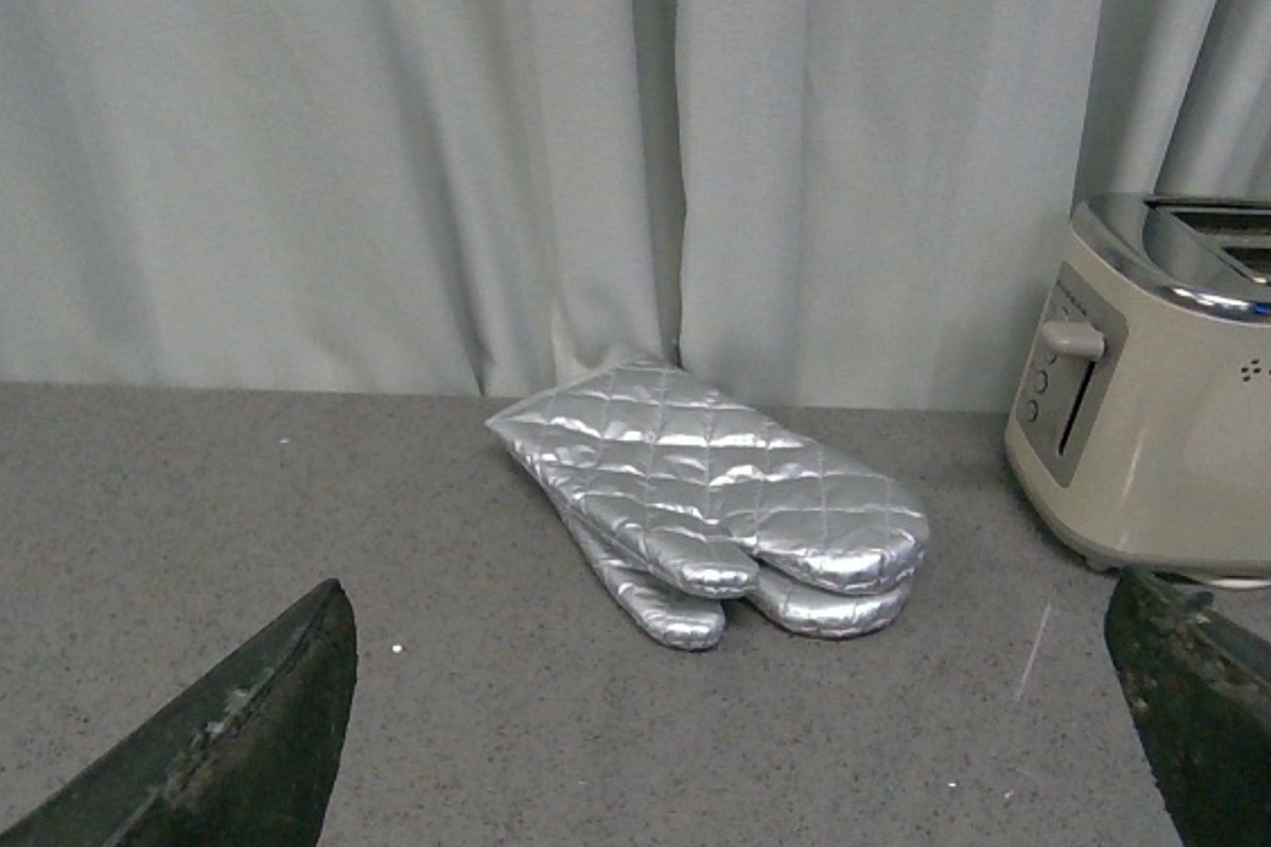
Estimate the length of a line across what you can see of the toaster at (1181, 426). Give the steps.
Actual size ≈ 22.3 cm
Endpoints: (1181, 202), (1181, 572)
Size in the image = 572 - 202 = 370 px
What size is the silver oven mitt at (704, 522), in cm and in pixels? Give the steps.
Actual size ≈ 27.8 cm
Endpoints: (497, 415), (890, 619)
Size in the image = √((890 - 497)² + (619 - 415)²) = 443 px
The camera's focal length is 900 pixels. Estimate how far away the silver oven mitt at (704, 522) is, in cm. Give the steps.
Distance from the camera = focal length · actual size / size in the image = 900 · 27.8 / 443 = 56.5 cm
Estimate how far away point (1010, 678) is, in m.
0.46
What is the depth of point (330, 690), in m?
0.09
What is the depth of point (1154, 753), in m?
0.09
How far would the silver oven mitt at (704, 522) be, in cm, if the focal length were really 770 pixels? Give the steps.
Distance from the camera = focal length · actual size / size in the image = 770 · 27.8 / 443 = 48.3 cm
